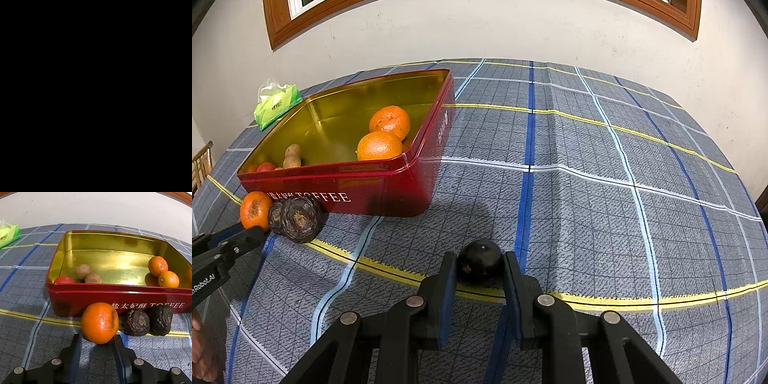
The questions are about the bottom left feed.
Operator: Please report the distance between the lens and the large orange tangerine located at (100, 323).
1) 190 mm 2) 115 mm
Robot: 2
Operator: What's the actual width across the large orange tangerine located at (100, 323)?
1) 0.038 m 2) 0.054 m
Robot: 1
